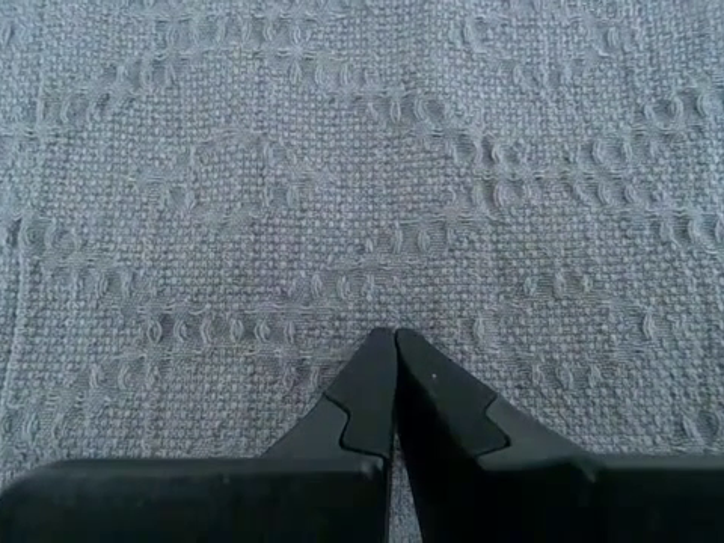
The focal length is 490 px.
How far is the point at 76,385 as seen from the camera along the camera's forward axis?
0.371 feet

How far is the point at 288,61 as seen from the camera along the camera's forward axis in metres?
0.127

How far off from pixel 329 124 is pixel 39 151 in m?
0.076

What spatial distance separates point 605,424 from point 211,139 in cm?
11.5

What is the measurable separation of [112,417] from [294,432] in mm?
70

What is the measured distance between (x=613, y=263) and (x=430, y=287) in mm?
43

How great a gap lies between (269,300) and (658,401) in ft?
0.298

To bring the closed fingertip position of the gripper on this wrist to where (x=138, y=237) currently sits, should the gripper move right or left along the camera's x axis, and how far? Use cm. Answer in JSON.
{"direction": "left", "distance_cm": 6.4}

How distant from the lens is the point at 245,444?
0.109 m

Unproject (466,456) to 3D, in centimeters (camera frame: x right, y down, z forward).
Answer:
(1.3, 2.3, 6.0)

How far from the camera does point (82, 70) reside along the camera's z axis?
0.128 m

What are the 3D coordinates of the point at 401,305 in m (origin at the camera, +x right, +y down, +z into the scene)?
(0.009, 0.008, 0.115)

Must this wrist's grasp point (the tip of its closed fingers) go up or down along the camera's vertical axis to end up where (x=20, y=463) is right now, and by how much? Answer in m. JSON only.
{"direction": "down", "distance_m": 0.025}

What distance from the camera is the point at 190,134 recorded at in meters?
0.125

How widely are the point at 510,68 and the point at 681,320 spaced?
0.241 feet

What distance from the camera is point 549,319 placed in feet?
0.370

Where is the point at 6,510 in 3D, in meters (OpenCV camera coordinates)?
(-0.026, 0.017, 0.034)

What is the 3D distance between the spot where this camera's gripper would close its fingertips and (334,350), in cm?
1.5

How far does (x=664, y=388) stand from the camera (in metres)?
0.109

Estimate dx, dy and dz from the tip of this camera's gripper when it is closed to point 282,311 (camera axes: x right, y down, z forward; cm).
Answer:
(-2.7, -1.0, 0.6)

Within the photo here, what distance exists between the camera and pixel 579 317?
0.113 meters

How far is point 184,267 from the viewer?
118mm
